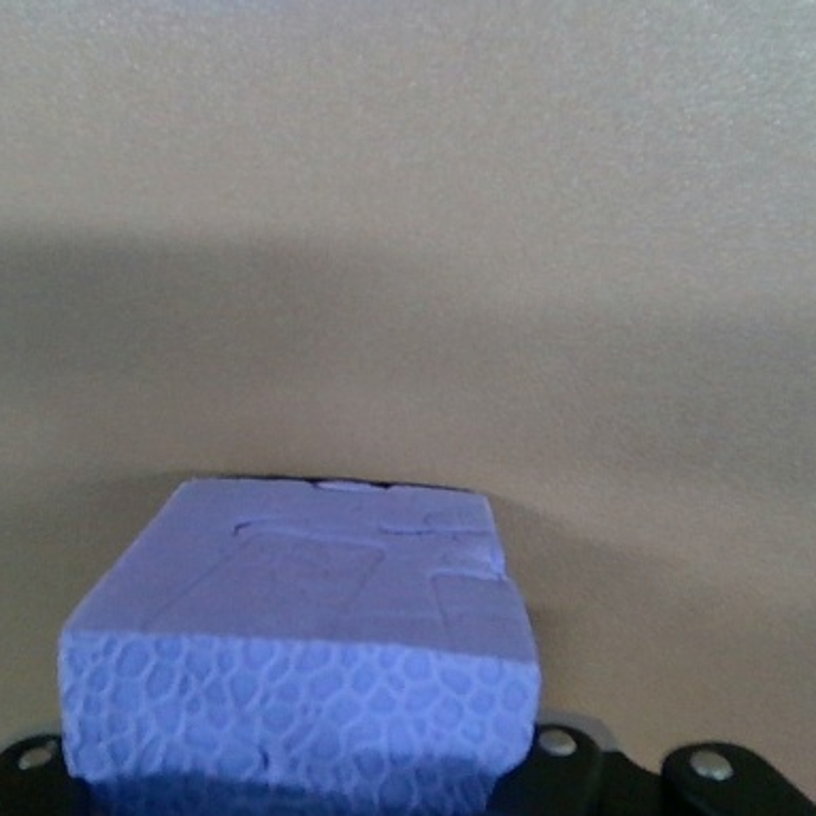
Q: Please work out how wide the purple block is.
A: 5.9 centimeters
